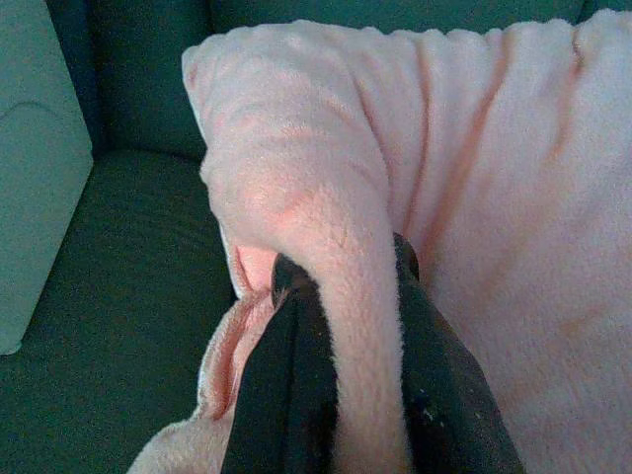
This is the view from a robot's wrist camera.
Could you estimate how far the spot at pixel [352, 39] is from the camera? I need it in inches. 5 inches.
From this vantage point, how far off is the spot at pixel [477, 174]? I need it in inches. 5 inches.
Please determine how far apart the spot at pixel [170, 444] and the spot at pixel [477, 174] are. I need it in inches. 4 inches.
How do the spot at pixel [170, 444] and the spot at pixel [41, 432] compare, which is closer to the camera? The spot at pixel [170, 444].
